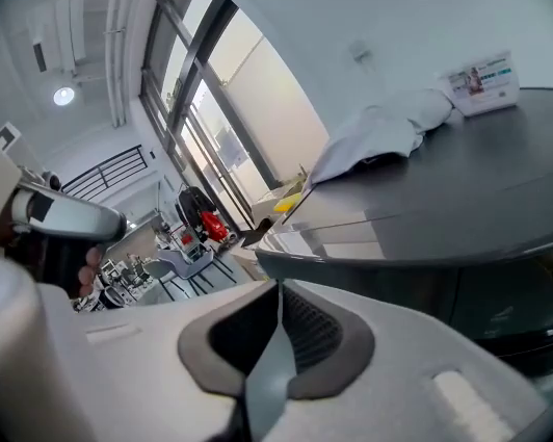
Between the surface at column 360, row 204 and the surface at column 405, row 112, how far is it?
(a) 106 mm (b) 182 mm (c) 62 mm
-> b
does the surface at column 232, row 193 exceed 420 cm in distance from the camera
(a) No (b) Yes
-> a
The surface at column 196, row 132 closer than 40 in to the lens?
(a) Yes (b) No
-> b
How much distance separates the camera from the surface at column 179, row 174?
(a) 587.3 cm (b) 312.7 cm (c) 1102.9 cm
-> b
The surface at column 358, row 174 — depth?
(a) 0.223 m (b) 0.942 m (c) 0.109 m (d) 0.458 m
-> a
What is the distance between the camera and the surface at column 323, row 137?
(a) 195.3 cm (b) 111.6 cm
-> b
